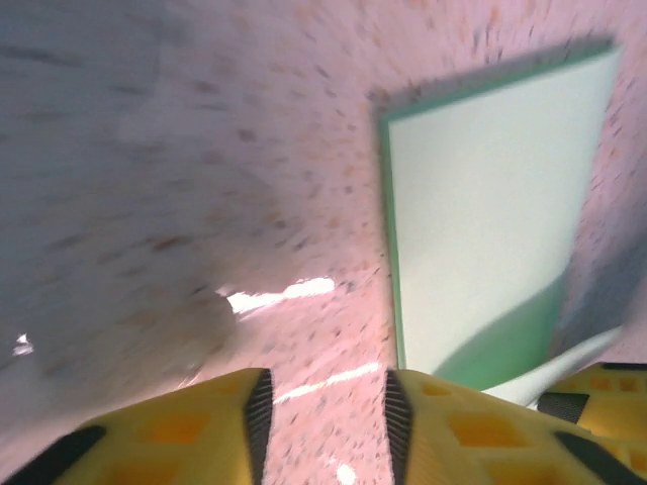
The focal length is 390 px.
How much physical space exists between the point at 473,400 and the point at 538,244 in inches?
4.09

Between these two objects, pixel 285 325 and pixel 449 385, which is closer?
pixel 449 385

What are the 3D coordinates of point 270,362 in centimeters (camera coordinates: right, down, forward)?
(-1.4, 3.3, 10.7)

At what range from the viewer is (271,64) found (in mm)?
75

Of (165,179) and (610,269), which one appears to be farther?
(610,269)

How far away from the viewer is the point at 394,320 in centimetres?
12.7

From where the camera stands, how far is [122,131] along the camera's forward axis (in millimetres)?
67

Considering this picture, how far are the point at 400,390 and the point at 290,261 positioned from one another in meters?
0.039

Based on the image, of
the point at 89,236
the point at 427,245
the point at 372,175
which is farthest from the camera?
the point at 427,245

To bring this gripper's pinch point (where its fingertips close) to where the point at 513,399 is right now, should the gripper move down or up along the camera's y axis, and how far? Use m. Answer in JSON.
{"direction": "down", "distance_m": 0.048}

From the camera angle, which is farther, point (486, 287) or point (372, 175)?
point (486, 287)

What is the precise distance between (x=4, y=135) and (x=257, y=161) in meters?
0.041

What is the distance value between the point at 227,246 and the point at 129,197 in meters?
0.022

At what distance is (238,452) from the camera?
0.069 metres

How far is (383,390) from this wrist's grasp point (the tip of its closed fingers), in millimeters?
55

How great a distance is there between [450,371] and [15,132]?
15.8 cm

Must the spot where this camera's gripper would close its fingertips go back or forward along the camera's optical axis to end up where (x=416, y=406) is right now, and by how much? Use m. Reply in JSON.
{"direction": "back", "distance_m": 0.023}

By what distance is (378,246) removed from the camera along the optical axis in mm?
110

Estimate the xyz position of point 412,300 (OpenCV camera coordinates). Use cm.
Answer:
(2.9, 1.9, 12.8)

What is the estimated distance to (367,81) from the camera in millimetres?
87

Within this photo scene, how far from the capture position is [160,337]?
0.087 m

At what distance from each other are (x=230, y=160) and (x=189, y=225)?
1.6 centimetres

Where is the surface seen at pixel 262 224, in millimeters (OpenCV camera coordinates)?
(-14, -4, 88)

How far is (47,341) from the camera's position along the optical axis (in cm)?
7.5

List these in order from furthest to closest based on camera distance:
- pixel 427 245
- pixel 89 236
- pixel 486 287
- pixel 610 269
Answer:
1. pixel 610 269
2. pixel 486 287
3. pixel 427 245
4. pixel 89 236

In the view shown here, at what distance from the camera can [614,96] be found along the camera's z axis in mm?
138

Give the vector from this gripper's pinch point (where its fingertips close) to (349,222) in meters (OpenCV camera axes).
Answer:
(0.005, -0.039, 0.008)
